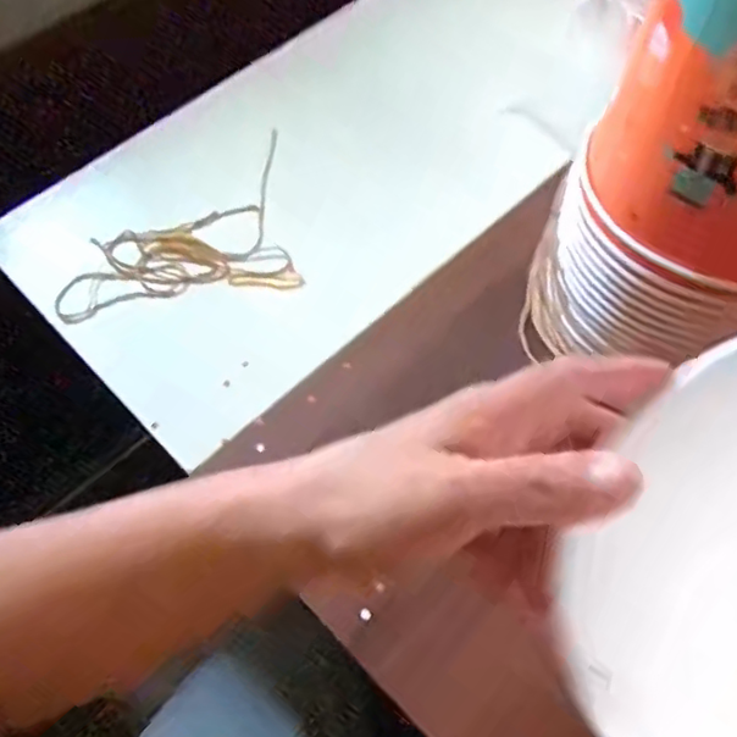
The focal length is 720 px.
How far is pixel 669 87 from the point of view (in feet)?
1.09

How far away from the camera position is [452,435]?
0.809 ft

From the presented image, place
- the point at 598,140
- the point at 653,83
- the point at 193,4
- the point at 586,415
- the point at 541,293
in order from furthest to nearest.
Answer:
the point at 193,4
the point at 541,293
the point at 598,140
the point at 653,83
the point at 586,415

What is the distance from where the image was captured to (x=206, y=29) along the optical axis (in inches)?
27.56

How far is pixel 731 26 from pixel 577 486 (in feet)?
0.70

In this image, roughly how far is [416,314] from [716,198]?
217 millimetres

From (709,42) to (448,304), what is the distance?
0.25 metres

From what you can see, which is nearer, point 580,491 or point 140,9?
point 580,491

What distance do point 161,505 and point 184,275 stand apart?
278 millimetres

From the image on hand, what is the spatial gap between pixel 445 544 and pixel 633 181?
0.25 meters

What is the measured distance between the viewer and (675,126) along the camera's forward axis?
34.0 centimetres

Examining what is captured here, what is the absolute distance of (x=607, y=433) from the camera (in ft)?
0.92

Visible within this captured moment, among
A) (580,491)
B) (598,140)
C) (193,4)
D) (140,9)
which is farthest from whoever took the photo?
(193,4)

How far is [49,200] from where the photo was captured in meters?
0.58

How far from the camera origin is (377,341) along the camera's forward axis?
501mm

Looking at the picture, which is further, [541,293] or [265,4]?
[265,4]

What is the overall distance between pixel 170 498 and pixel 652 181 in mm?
281

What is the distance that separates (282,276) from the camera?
530 mm

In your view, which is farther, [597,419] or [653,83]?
[653,83]

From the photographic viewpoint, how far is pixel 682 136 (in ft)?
1.12

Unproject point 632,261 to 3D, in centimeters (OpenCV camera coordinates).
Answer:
(15.2, -6.1, 41.6)

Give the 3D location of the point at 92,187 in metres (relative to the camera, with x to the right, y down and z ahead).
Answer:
(-0.228, -0.150, 0.597)

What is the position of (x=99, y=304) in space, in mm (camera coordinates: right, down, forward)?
(-195, -47, 525)
